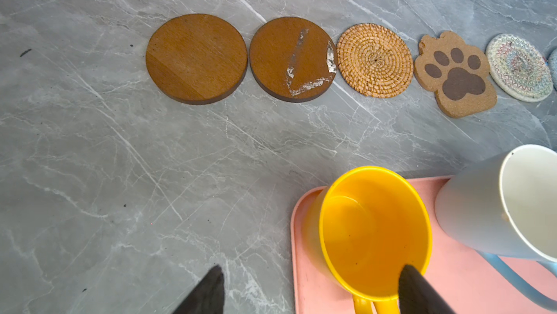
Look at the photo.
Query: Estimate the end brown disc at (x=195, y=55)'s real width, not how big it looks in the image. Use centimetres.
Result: It's about 10.8 cm across.
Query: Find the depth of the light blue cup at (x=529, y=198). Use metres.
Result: 0.247 m, roughly.
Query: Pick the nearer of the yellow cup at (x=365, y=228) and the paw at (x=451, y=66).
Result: The yellow cup.
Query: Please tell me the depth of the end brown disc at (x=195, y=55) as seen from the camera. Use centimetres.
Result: That's 30.1 cm.
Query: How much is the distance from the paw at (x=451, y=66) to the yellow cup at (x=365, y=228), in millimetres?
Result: I'd say 242 mm.
